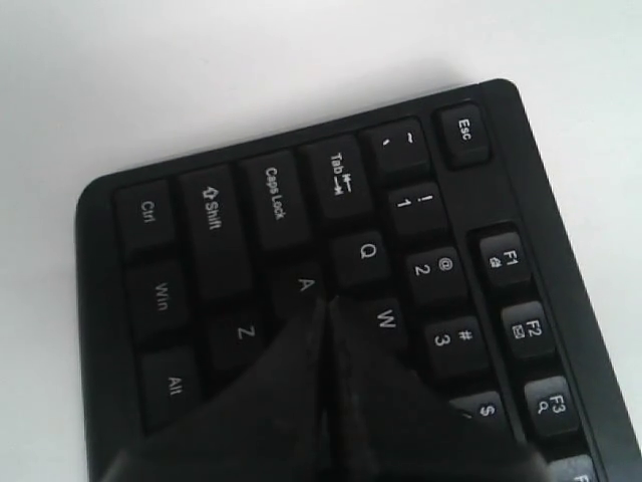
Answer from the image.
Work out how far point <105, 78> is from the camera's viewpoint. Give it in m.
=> About 0.174 m from the camera.
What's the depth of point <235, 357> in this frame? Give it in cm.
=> Roughly 13.5 cm from the viewpoint.
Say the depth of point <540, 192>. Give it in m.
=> Somewhere near 0.141 m.
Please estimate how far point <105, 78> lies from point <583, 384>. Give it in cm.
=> Roughly 17.6 cm.
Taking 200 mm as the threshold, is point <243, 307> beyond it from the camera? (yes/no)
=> No
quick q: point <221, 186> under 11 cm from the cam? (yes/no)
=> No
